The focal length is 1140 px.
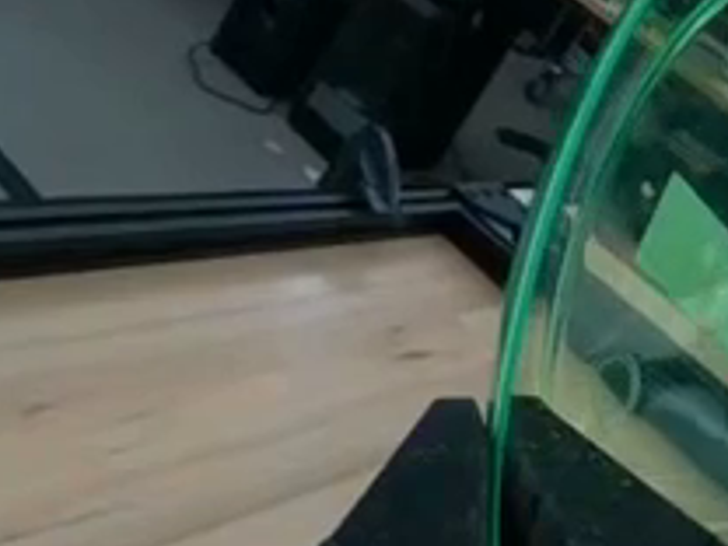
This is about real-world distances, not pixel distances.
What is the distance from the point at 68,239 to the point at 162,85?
2.605 metres

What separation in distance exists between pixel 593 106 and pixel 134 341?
13.62 inches

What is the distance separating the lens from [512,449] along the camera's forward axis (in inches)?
3.67

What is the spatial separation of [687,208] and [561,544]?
75 millimetres

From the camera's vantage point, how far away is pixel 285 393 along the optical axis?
47.4 cm

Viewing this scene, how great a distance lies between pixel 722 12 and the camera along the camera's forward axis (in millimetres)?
139

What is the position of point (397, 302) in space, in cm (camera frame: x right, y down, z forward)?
(1.8, 1.6, 60.0)

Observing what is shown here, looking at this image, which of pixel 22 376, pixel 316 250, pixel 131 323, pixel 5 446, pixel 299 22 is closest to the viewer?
pixel 5 446

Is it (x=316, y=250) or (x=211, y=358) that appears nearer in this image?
(x=211, y=358)

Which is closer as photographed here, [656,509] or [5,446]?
[656,509]

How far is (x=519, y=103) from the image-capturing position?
11.996 feet

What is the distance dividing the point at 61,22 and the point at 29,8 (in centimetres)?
8.6

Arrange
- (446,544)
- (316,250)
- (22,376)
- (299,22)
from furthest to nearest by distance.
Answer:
(299,22) → (316,250) → (22,376) → (446,544)

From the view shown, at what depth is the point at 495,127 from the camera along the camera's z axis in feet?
11.748

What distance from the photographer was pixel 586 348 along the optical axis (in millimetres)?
132

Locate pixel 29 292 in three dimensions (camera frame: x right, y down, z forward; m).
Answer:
(-0.128, 0.007, 0.441)

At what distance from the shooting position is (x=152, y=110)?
284.7 cm

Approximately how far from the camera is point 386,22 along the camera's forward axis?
9.973ft

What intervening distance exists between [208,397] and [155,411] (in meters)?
0.028

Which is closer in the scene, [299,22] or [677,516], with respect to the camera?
[677,516]

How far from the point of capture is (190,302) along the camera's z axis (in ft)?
1.626

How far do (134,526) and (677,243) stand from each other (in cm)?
27.0

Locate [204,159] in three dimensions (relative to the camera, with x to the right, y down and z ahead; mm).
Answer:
(-386, -278, 2782)
